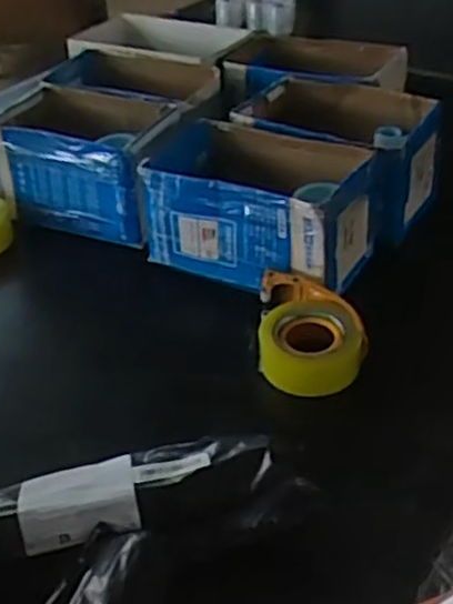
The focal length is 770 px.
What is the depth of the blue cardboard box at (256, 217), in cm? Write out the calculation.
Edges: (140, 181), (374, 228)
Real size: about 32.5 cm
Size in the image = sqrt((374 - 140)^2 + (228 - 181)^2) = 239 px
Depth = focal length * real size / size in the image = 770 * 32.5 / 239 = 104.7 cm
